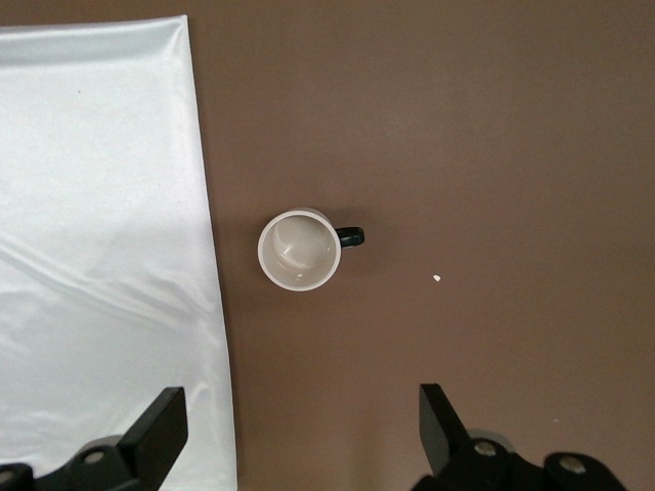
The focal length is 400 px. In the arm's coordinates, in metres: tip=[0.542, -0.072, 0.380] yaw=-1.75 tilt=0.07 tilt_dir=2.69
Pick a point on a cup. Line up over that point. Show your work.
Cup: pixel (299, 250)
Where the gripper would land: (324, 239)
Error right in the picture ≈ -0.034 m
Error up in the picture ≈ -0.013 m
Picture right, in the arm's axes = (cos(yaw), sin(yaw)) = (cos(-1.75), sin(-1.75)) = (-0.178, -0.984)
Picture up, in the arm's axes = (-sin(yaw), cos(yaw)) = (0.984, -0.178)
Move = error right × picture right + error up × picture up = -0.034 × (-0.178, -0.984) + (-0.013) × (0.984, -0.178) = (-0.007, 0.036) m
New position = tip + move = (0.542, -0.072) + (-0.007, 0.036) = (0.535, -0.036) m
Distance to move = √((-0.007)² + 0.036²) = 0.037 m
Already lined up (within 0.02 m)? 0.037 ≥ 0.02, so no
